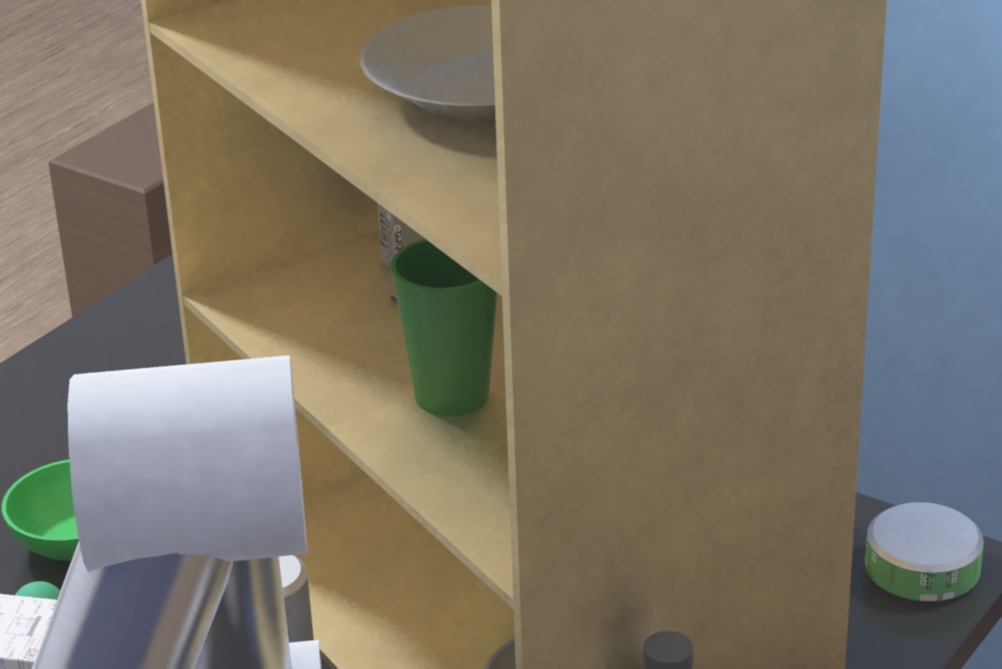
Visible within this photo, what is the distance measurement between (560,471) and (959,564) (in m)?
0.474

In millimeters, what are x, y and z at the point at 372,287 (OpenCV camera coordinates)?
(-93, -34, 1631)

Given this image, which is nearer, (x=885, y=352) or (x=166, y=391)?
(x=166, y=391)

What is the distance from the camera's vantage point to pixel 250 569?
1245 mm

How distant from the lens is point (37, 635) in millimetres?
1510

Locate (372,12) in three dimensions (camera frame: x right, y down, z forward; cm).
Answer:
(-8.7, -21.8, 152.0)

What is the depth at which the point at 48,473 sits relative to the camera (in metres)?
1.770

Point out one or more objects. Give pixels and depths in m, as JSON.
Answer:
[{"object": "can", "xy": [924, 552], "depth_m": 1.648}]

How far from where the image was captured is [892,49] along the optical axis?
1.862 meters

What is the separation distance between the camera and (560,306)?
48.27 inches

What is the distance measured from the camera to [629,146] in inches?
47.39

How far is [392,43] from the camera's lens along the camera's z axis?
4.697 ft

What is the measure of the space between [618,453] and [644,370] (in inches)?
2.10

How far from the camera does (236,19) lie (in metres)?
1.517

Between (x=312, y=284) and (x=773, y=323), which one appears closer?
(x=773, y=323)

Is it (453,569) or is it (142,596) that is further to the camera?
(453,569)

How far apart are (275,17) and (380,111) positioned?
0.167 m

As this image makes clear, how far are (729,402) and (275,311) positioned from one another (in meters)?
0.404
